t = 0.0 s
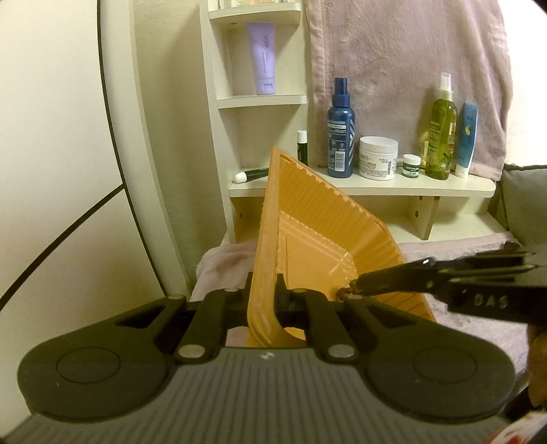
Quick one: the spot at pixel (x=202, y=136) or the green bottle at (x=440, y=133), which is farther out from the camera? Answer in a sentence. Between the green bottle at (x=440, y=133) and the spot at pixel (x=202, y=136), the greater distance from the camera belongs to the spot at pixel (x=202, y=136).
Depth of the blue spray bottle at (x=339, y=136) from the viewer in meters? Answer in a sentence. Along the camera's viewing axis, the blue spray bottle at (x=339, y=136) is 0.343 m out.
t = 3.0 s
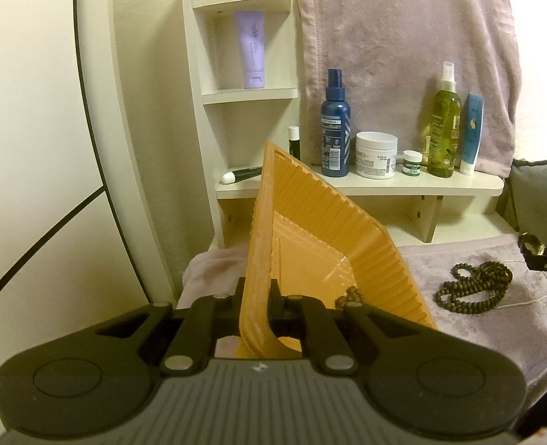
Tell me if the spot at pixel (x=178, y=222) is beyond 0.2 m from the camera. yep
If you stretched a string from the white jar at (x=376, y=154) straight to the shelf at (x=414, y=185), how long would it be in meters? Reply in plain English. Straight-line distance, the white jar at (x=376, y=154) to the shelf at (x=414, y=185): 0.072 m.
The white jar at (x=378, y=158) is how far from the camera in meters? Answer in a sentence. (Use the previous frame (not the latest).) In camera coordinates, the white jar at (x=378, y=158) has a depth of 0.344 m.
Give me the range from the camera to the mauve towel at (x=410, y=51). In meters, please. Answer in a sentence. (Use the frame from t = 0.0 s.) The camera is separated from the mauve towel at (x=410, y=51) by 0.297 m.
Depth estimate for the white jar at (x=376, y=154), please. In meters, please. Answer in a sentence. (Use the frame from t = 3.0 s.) The range from the camera to the white jar at (x=376, y=154) is 0.350 m.
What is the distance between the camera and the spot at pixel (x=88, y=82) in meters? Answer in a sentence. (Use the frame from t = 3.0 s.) The spot at pixel (x=88, y=82) has a depth from the camera of 0.322 m.
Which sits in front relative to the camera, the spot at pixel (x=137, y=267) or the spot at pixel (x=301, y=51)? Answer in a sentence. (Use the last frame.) For the spot at pixel (x=137, y=267) versus the spot at pixel (x=301, y=51), closer to the camera is the spot at pixel (x=301, y=51).
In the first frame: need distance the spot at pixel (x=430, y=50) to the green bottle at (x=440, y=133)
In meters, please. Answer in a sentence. Measured in 3D, the distance from the spot at pixel (x=430, y=50) to the green bottle at (x=440, y=133) is 0.146 m.
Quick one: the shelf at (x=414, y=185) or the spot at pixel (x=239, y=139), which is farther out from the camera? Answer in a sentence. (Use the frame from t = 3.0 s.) Checking the spot at pixel (x=239, y=139) against the shelf at (x=414, y=185), the farther from the camera turns out to be the spot at pixel (x=239, y=139).
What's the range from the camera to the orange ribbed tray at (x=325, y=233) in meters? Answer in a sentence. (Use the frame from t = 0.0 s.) In camera coordinates, the orange ribbed tray at (x=325, y=233) has a depth of 0.343 m.
